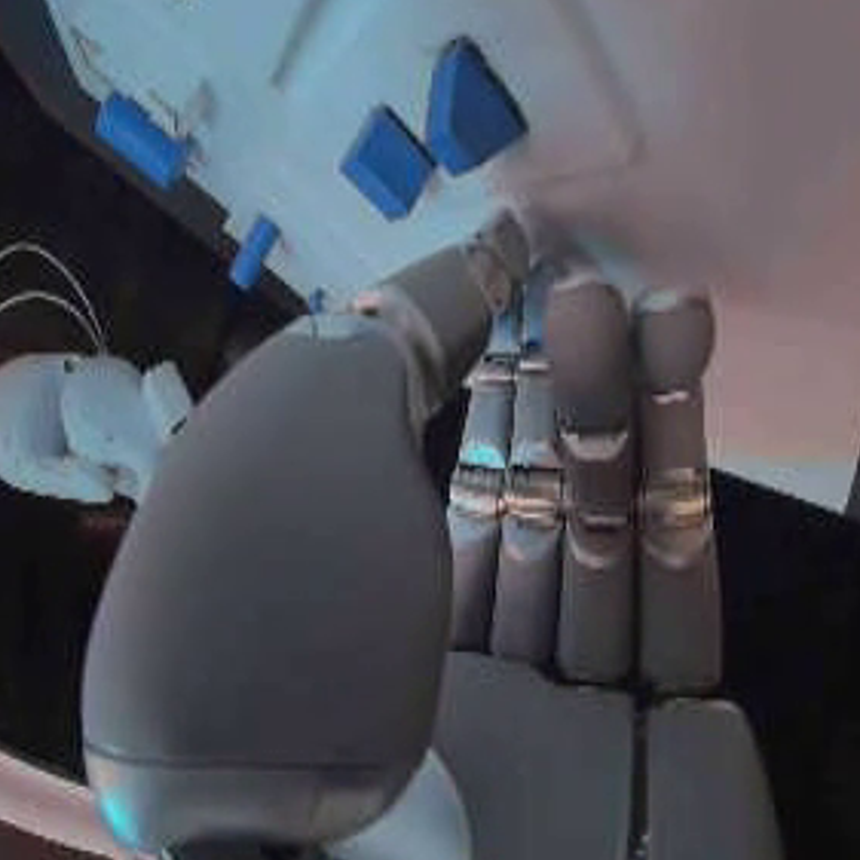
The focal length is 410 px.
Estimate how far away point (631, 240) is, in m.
0.098
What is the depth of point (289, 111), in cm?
13.7
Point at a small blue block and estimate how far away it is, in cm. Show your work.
Position in the image: (469, 114)
Opposite edges: (434, 69), (492, 155)
Apparent span = √((492 - 434)² + (155 - 69)²) = 104 px
Real span ≈ 2.0 cm
Distance from the camera = focal length · real span / apparent span = 410 · 2.0 / 104 = 7.9 cm
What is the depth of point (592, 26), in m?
0.059
